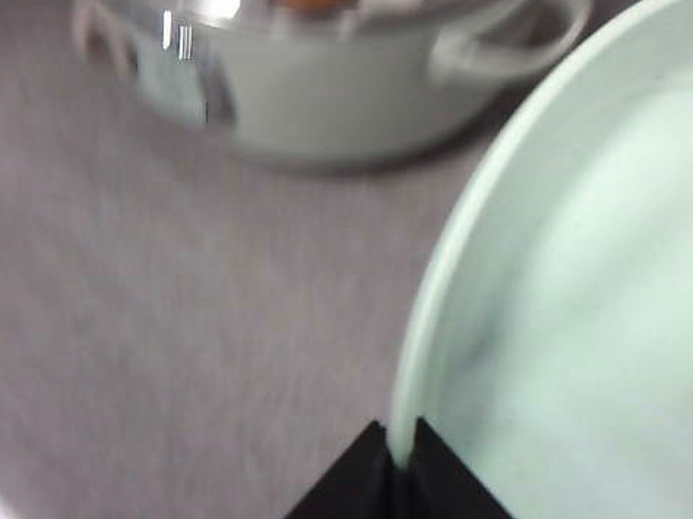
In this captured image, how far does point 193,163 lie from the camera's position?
388 mm

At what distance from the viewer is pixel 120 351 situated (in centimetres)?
34.9

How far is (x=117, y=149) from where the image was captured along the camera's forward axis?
39.0 cm

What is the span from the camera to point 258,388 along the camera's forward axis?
340 millimetres

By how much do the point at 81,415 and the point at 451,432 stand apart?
0.846ft

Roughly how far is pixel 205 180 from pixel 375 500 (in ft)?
1.029

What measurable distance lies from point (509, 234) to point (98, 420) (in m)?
0.270

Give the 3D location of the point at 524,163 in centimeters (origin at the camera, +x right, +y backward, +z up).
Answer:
(3.4, -12.6, 1.9)

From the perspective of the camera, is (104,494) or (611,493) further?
(104,494)

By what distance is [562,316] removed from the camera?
0.478 ft

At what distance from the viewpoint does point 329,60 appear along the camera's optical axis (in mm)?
278

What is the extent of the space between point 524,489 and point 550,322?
0.125 feet

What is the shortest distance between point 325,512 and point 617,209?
0.326 feet

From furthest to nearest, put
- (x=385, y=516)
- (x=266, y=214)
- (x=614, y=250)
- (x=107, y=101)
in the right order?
(x=107, y=101) → (x=266, y=214) → (x=614, y=250) → (x=385, y=516)

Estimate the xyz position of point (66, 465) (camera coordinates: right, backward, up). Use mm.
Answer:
(-135, -330, -100)

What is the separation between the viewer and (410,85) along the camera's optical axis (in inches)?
11.72

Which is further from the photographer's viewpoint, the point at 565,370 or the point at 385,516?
the point at 565,370

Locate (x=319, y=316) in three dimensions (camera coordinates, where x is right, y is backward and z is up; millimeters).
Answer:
(-14, -353, -30)

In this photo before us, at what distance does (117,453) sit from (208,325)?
76 mm

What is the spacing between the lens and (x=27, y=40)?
414mm

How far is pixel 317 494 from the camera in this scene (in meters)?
0.086

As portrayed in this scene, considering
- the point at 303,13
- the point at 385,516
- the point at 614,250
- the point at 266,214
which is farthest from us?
the point at 266,214

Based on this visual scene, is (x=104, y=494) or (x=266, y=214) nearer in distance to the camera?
(x=104, y=494)
